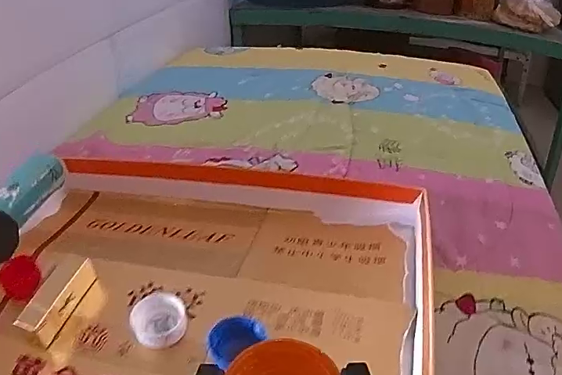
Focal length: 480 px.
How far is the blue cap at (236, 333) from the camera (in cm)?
25.6
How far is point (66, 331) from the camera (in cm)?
26.3
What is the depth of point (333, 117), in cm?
49.8
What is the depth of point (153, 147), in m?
0.451
